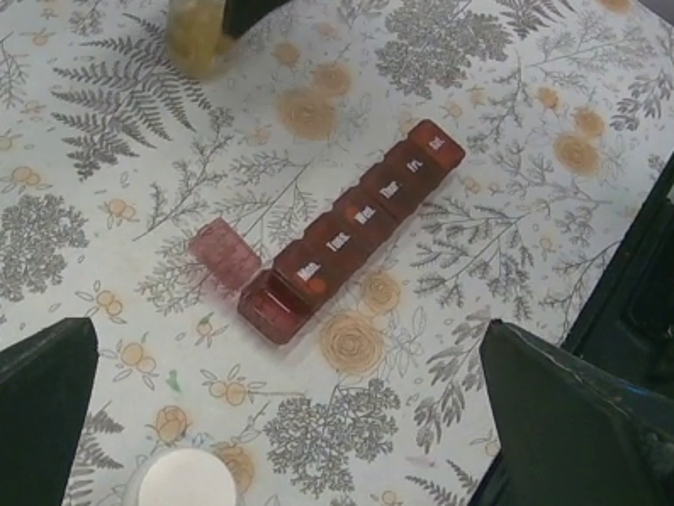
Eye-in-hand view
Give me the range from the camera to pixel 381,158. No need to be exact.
~0.48 m
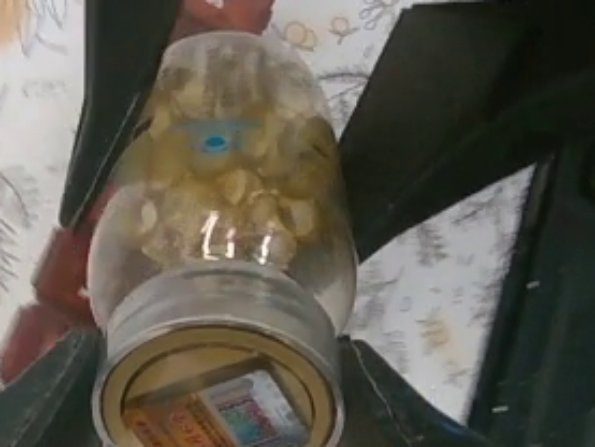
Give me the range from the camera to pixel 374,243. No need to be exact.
~0.18 m
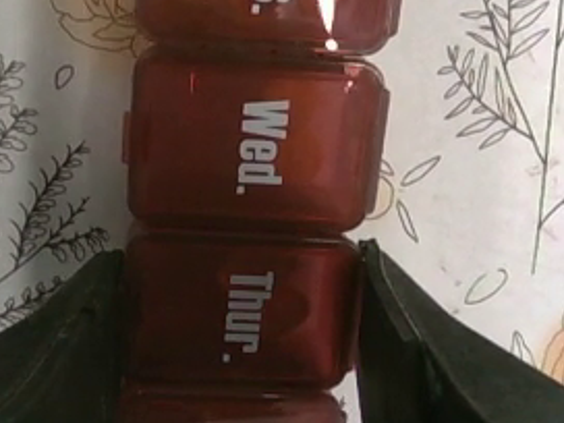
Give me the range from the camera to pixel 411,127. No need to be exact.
~0.16 m
